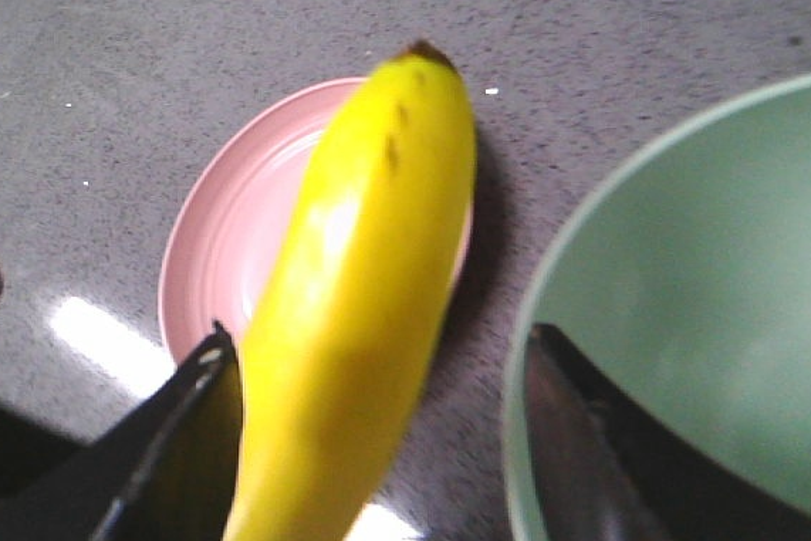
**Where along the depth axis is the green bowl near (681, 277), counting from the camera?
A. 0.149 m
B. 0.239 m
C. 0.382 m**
B

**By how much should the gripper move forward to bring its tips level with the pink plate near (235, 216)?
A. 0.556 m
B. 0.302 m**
B

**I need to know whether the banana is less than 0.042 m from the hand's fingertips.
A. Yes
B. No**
A

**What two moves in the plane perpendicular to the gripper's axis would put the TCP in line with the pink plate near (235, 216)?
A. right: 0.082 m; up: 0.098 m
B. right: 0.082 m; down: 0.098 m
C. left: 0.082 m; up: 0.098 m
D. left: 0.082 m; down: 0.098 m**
D

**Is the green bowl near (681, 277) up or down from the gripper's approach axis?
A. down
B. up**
A

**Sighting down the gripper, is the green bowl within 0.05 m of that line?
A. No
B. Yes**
A

